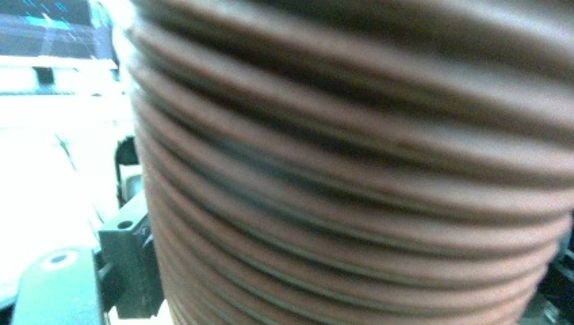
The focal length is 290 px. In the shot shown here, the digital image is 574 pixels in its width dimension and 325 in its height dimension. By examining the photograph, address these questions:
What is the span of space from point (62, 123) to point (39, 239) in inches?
20.73

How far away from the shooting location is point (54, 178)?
4.080 ft

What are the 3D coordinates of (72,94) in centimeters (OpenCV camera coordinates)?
(-100.2, -32.1, 136.0)

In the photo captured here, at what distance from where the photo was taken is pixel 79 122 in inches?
48.76

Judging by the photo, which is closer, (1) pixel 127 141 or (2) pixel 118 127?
(1) pixel 127 141

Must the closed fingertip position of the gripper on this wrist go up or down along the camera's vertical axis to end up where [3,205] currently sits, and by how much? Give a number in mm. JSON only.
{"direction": "down", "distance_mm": 160}

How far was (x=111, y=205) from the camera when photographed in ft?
4.81

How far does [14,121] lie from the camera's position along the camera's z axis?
108.9cm

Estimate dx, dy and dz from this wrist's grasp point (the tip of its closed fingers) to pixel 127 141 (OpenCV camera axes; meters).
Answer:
(-0.540, -0.078, 0.861)

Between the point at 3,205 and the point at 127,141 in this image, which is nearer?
the point at 127,141

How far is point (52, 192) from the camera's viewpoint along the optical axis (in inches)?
49.42

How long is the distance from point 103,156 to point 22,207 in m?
0.36

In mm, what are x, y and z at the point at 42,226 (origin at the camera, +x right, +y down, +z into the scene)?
(-1068, 280, 1272)

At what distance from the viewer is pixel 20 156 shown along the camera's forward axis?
1.14m

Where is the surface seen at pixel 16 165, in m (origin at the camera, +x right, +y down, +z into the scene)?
(-1.058, 0.012, 1.142)

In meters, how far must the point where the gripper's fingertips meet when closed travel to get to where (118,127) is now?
1.50

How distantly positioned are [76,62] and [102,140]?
0.43m

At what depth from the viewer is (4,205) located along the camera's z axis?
3.797ft

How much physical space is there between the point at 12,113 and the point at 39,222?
1.572 feet

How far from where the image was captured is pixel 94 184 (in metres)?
1.37

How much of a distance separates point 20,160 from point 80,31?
66.5cm

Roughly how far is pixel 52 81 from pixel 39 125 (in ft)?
1.15

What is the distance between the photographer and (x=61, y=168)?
1251 millimetres
